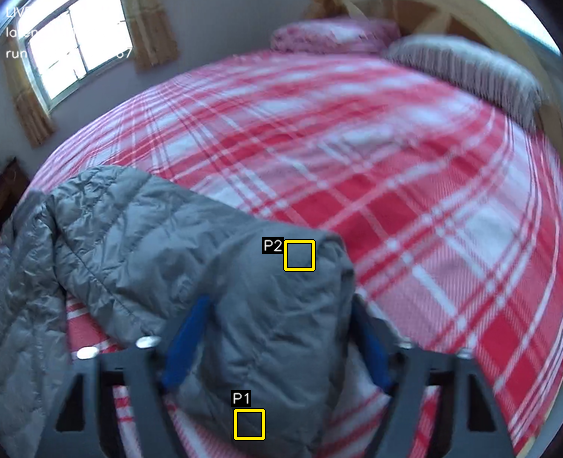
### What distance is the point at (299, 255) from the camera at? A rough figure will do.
11cm

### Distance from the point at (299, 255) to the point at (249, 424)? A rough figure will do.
9cm

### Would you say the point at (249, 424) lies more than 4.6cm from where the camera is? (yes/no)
yes

